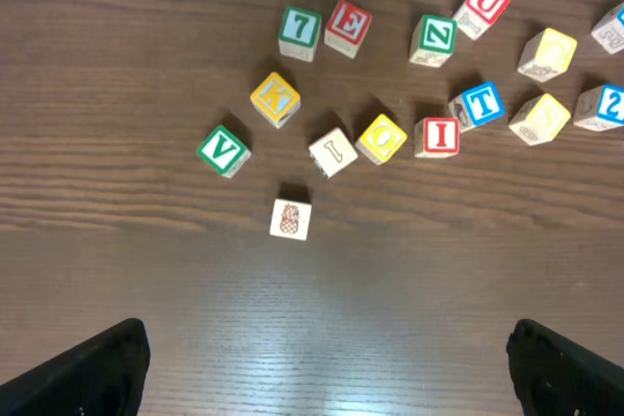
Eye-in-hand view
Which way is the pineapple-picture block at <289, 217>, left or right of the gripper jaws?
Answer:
Should be left.
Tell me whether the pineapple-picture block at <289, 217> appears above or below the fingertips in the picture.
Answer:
In the picture, the pineapple-picture block at <289, 217> is above the fingertips.
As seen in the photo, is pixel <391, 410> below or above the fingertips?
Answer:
Pixel <391, 410> appears below the fingertips in the photo.
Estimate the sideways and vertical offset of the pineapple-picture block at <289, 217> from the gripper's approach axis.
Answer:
It's 2.9 cm to the left and 6.9 cm down in the gripper's frame.
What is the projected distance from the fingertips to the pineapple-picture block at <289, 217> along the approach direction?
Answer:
About 20.0 cm, forward only.
